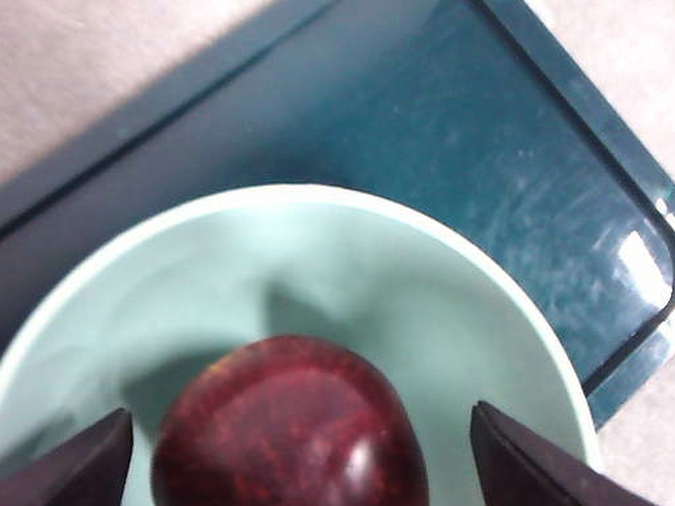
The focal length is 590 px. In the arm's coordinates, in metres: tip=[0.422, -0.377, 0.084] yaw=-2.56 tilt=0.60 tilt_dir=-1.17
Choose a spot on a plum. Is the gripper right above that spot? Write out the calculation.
Plum: at (293, 467)
Where the gripper would land: (309, 422)
Offset right in the picture ≈ -0.005 m
Offset up in the picture ≈ -0.008 m
Picture right, in the arm's axes = (cos(yaw), sin(yaw)) = (cos(-2.56), sin(-2.56)) = (-0.836, -0.549)
Picture up, in the arm's axes = (-sin(yaw), cos(yaw)) = (0.549, -0.836)
Move = offset right × picture right + offset up × picture up = -0.005 × (-0.836, -0.549) + (-0.008) × (0.549, -0.836) = (0.000, 0.009) m
Target = tip + move = (0.422, -0.377) + (0.000, 0.009) = (0.422, -0.368) m
Distance to move = √(0.000² + 0.009²) = 0.009 m
Lined up (within 0.02 m)? 0.009 < 0.02, so yes
